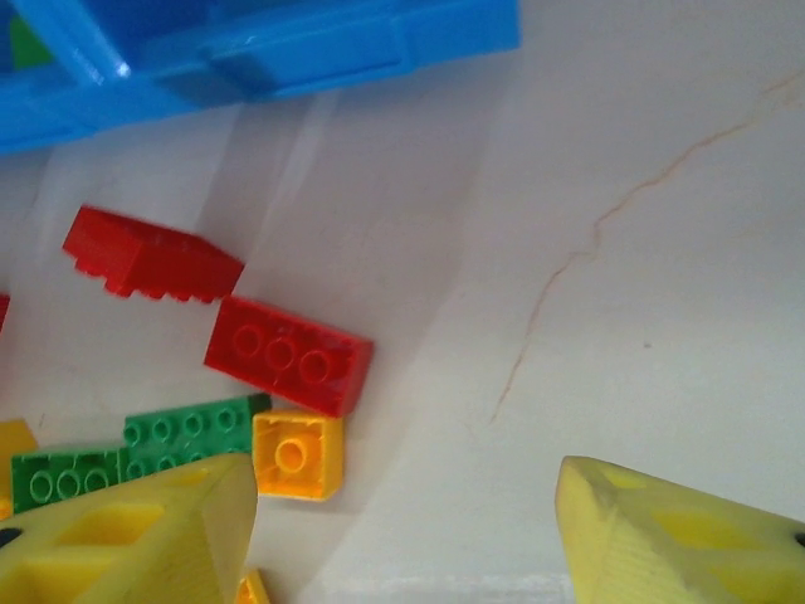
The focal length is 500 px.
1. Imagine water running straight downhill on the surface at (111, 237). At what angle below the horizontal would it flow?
~3 degrees.
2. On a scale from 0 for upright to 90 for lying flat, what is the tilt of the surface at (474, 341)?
~90 degrees.
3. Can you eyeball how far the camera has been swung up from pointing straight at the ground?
~15 degrees.
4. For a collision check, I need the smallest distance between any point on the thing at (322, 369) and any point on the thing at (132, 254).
~10 millimeters.
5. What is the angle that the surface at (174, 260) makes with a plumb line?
~1 degree.
